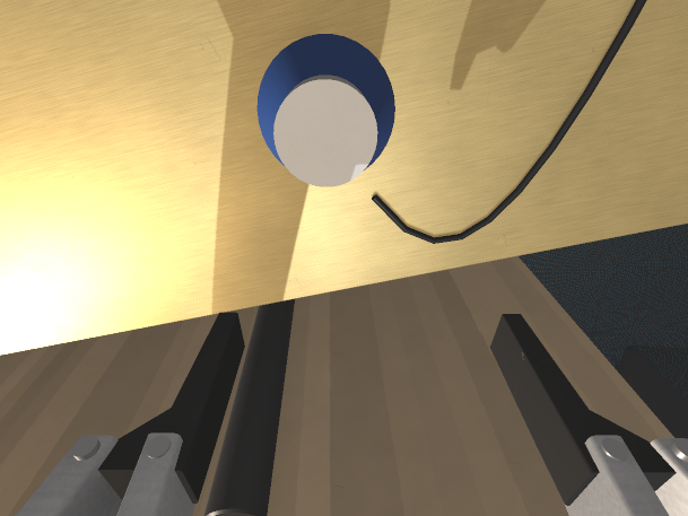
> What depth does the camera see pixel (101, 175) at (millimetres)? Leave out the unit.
212
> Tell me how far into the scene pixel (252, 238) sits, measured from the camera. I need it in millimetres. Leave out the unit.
239
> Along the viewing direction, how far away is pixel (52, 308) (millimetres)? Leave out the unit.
266
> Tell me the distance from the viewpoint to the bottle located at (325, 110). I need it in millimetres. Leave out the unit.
97
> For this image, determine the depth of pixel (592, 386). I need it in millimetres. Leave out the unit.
490
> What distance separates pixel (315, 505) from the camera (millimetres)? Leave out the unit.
435
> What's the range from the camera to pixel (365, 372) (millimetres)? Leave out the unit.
591
